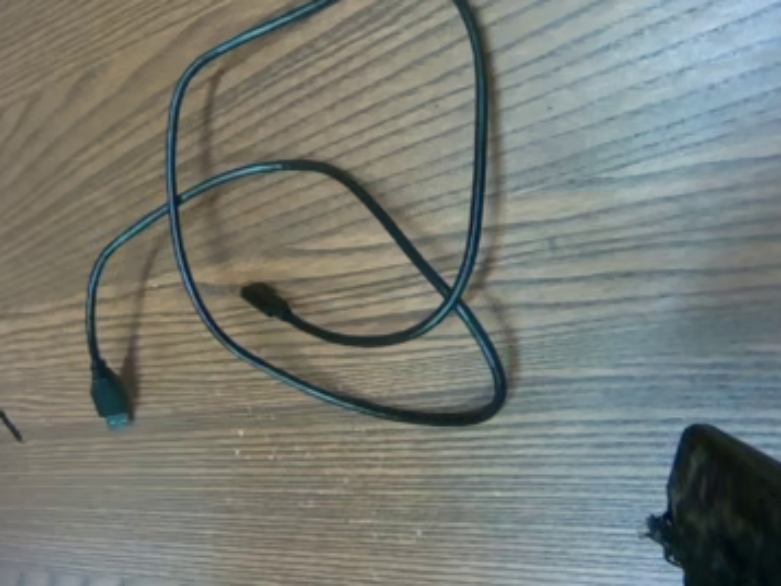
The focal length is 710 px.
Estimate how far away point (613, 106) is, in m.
0.257
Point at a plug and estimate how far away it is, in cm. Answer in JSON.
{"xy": [108, 390], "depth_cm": 37.6}
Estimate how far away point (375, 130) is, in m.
0.305
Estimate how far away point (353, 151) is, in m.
0.311
